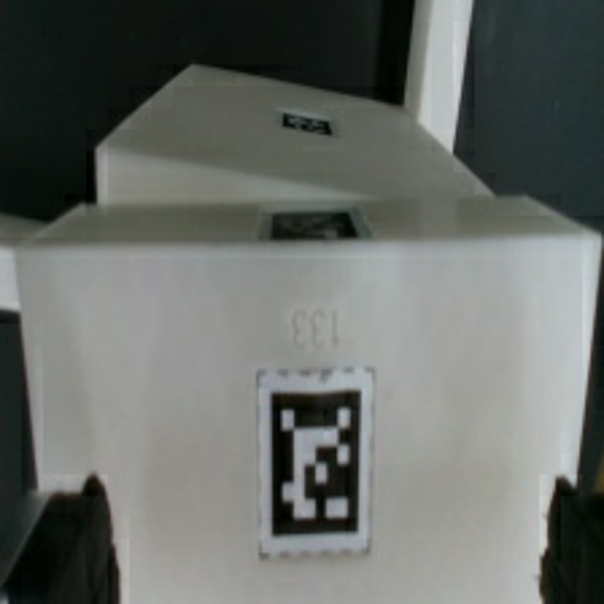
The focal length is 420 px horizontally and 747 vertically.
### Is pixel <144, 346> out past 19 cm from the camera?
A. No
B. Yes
A.

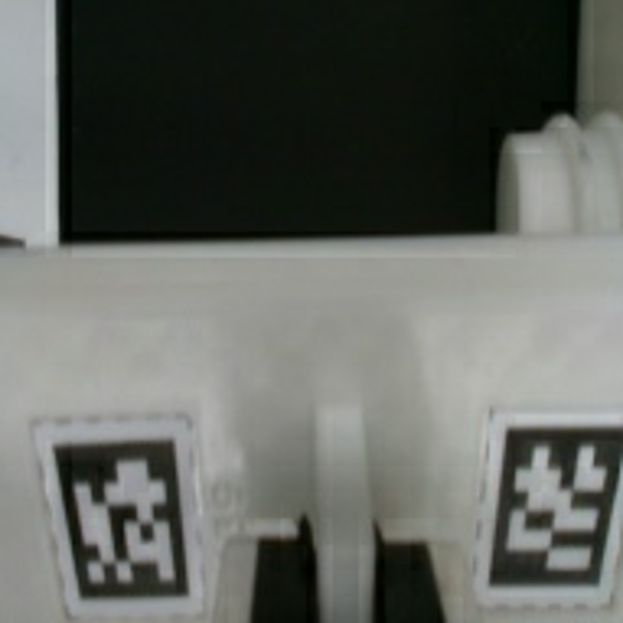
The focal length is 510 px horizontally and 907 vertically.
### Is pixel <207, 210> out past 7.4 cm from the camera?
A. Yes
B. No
A.

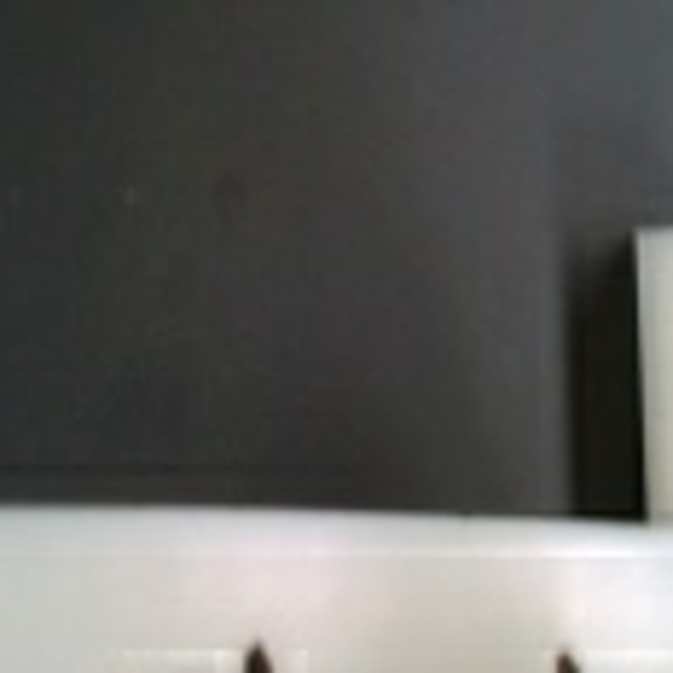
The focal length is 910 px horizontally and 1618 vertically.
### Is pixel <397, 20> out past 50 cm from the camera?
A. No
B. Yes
A.

